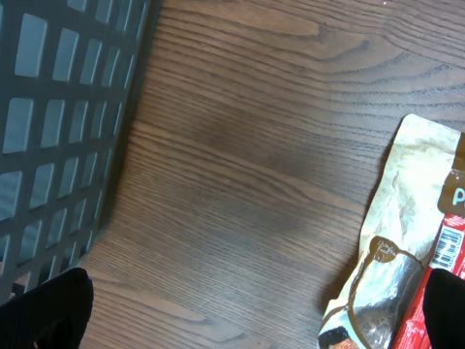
1. What translation of the gripper, in its own frame, lands the fingertips on the grey basket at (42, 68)?
Options: left by 3.7 inches; up by 2.1 inches; forward by 3.0 inches | right by 3.7 inches; down by 2.1 inches; forward by 3.0 inches | right by 3.7 inches; up by 2.1 inches; forward by 3.0 inches | left by 3.7 inches; down by 2.1 inches; forward by 3.0 inches
left by 3.7 inches; up by 2.1 inches; forward by 3.0 inches
